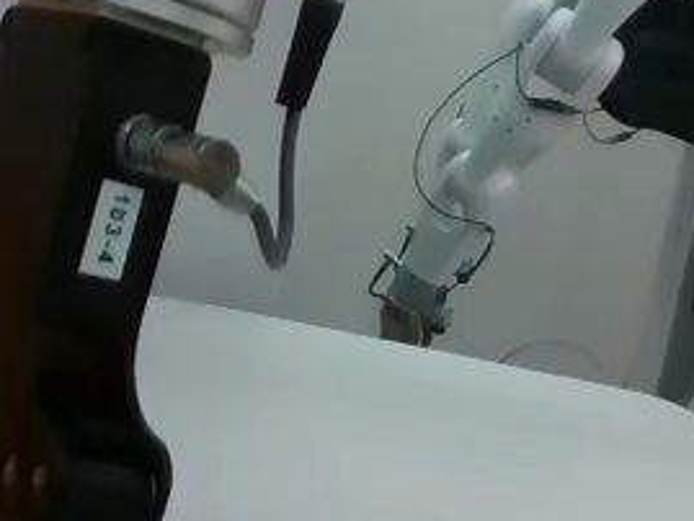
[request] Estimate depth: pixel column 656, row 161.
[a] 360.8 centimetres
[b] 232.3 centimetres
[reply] [b]
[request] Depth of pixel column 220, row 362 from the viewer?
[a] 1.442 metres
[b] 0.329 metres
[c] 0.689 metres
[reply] [c]
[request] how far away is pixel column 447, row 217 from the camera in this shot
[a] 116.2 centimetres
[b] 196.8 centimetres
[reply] [b]
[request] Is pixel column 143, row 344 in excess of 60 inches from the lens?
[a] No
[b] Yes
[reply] [a]
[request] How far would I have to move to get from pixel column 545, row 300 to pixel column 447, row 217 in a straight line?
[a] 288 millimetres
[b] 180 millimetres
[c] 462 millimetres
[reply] [c]
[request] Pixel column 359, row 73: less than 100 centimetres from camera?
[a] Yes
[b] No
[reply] [b]
